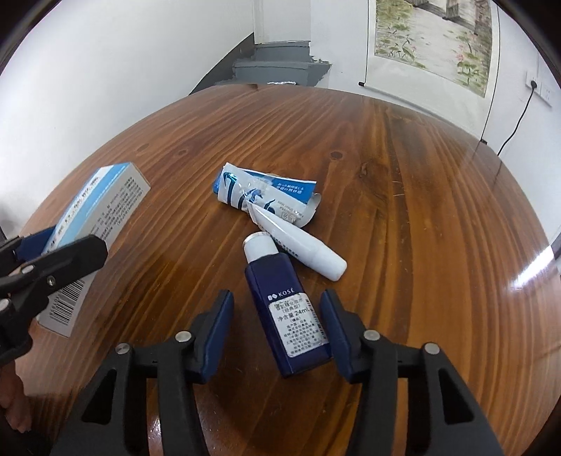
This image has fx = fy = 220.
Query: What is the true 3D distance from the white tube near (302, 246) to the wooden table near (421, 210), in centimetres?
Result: 13.9cm
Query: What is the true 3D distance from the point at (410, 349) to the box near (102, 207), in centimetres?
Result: 16.4cm
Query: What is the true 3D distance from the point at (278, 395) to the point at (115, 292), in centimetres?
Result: 14.2cm
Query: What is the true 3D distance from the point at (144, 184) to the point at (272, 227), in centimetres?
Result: 8.8cm
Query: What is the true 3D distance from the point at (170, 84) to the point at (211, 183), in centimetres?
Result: 162.7cm
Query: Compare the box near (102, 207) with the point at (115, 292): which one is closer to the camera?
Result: The box near (102, 207)
